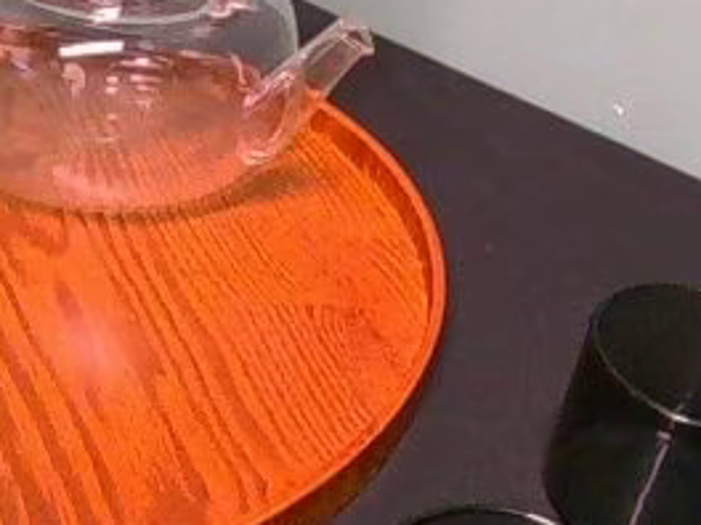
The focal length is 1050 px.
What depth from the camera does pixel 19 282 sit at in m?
0.361

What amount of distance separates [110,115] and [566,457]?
194 mm

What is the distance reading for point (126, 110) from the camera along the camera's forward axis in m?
0.372

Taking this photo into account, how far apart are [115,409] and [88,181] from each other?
99mm

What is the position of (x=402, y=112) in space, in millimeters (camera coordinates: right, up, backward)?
(26, 74, -515)

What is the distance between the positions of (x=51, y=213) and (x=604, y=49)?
280 mm

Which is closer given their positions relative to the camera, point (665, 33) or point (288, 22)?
point (288, 22)

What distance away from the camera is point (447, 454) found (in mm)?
324

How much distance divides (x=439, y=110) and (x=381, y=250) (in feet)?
0.463

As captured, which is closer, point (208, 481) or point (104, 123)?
point (208, 481)

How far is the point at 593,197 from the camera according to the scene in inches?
18.51

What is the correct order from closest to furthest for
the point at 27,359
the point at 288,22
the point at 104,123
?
the point at 27,359
the point at 104,123
the point at 288,22

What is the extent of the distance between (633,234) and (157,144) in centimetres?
20.5

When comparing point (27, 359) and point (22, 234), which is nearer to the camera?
point (27, 359)

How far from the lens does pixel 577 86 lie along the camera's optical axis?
0.536 meters

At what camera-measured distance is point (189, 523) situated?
11.21 inches

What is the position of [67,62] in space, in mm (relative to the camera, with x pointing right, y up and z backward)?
(-94, 68, -367)

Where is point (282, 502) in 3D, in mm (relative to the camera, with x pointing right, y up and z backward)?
(-17, -63, -275)

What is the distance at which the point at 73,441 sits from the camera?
306 millimetres

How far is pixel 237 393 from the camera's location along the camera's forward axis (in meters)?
0.329

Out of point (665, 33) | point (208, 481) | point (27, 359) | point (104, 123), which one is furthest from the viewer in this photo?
point (665, 33)

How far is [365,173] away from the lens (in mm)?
448

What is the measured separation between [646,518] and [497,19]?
335 mm
